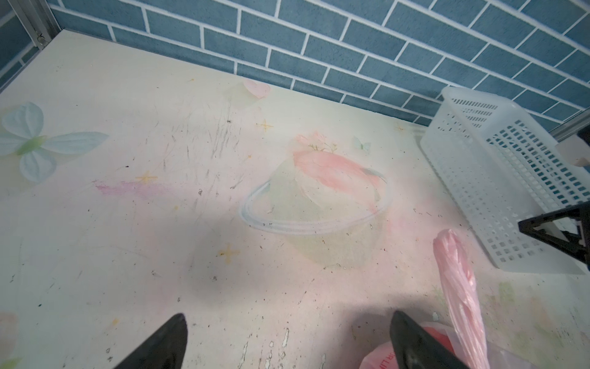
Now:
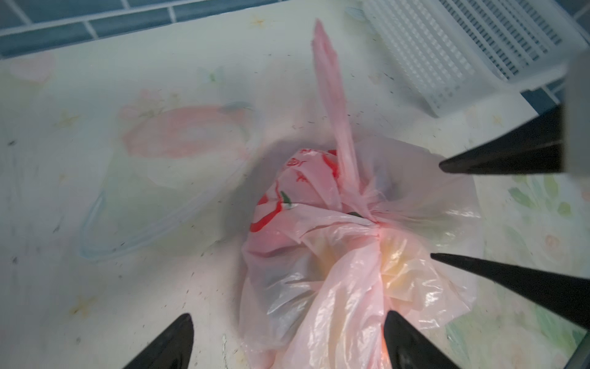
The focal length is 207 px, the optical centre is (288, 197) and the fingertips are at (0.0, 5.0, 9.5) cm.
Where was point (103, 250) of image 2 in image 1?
[256, 220]
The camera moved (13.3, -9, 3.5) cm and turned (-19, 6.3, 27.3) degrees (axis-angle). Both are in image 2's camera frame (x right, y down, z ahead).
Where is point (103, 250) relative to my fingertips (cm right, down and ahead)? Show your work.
Match in image 1: (256, 220)
Lens distortion: small
Without the rotation = (256, 220) rotated by (19, -6.3, -27.3) degrees = (231, 171)
Shift in x = 231 − 103 = 128 px
Pixels from centre = 231 − 288 = -57 px
Depth = (focal length × move right − pixels from centre × move ahead) ÷ shift = (207 × 13.3 − (-57) × 3.5) ÷ 128 = (2753.1 − (-199.5)) ÷ 128 = 2952.6 ÷ 128 = 23.1 cm
Right of the camera ≈ -20.7 cm
Down from the camera ≈ 5.4 cm
From the fingertips = (right, down, depth) − fingertips = (-20.7, 5.4, 23.1) − (0.0, 5.0, 9.5) = (-20.7, 0.4, 13.6) cm
Between the fingers? no
